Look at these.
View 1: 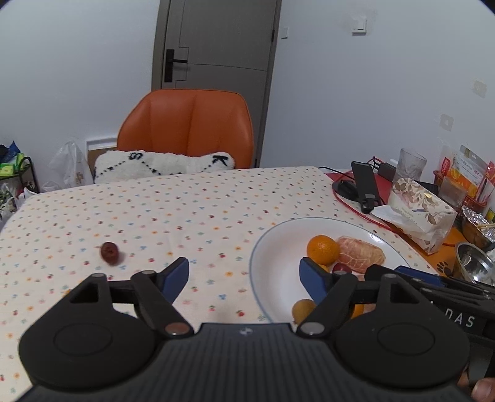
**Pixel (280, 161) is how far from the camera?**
around 1611 mm

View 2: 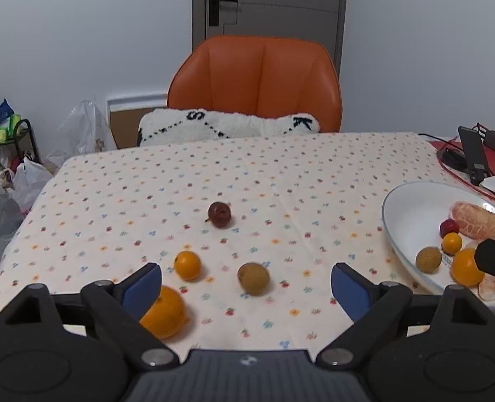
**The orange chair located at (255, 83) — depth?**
around 808 mm

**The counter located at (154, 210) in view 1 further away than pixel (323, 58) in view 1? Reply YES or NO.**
NO

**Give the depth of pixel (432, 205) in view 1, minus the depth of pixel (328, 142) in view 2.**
-214 mm

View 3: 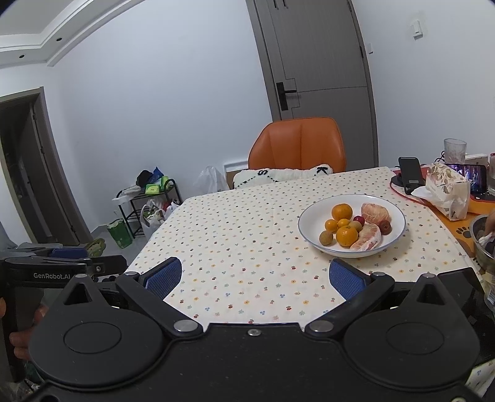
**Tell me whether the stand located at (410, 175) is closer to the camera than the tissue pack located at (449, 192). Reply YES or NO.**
NO

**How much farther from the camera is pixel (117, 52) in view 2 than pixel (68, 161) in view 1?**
278 mm

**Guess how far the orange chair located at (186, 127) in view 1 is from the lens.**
around 733 mm

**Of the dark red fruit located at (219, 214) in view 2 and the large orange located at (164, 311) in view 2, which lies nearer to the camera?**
the large orange

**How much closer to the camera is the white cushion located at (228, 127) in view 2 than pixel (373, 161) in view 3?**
1091 mm

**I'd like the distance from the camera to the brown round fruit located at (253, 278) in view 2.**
around 242 mm

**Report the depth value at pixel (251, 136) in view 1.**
around 658 mm

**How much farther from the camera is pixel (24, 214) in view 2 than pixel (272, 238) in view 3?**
689 mm

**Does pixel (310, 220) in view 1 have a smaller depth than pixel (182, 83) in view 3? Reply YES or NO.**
YES

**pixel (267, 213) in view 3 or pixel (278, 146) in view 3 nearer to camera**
pixel (267, 213) in view 3

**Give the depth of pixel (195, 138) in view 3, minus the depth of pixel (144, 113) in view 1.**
1220 mm

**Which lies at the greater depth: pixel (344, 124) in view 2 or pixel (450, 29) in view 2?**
pixel (344, 124) in view 2

